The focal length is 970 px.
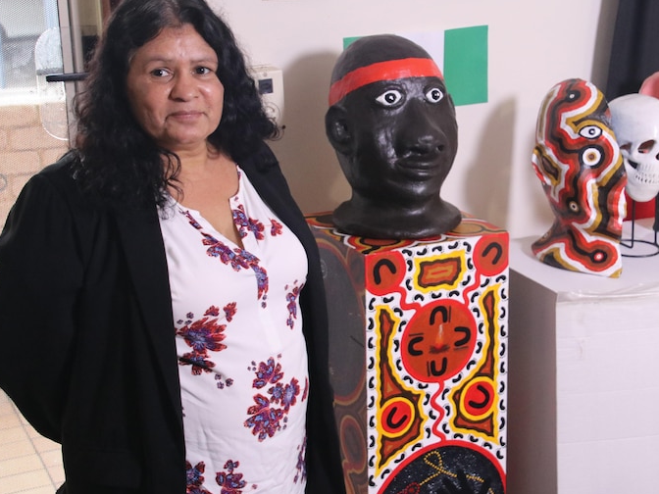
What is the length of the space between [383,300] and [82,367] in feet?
1.92

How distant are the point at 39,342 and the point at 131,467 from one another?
0.22 meters

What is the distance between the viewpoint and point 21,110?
6.56 feet

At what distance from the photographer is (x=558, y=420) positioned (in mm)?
1897

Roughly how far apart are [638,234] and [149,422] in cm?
133

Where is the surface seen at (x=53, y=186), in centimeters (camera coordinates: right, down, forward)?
(-38, -8, 135)

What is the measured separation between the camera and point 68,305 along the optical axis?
1353mm

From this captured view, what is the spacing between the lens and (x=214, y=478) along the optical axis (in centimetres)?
144

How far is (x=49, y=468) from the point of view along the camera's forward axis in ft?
7.11

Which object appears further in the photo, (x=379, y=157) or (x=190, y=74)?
(x=379, y=157)

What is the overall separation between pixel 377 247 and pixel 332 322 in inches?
9.1

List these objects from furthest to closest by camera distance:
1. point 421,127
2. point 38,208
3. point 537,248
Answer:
point 537,248, point 421,127, point 38,208

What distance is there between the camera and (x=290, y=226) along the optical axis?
5.03 ft

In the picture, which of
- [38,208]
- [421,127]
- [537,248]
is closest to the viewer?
[38,208]

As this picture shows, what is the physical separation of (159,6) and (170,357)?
0.50 meters

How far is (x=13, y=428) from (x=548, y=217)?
1356 mm

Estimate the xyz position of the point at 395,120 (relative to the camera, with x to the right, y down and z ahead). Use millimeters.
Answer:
(120, -230, 1752)

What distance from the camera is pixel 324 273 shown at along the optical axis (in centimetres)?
191

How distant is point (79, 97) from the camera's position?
1.48 meters

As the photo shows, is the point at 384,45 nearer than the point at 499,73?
Yes

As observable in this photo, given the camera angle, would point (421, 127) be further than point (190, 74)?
Yes

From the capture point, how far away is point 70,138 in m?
1.90

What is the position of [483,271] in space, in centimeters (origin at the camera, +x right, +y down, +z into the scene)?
(29, 5, 183)
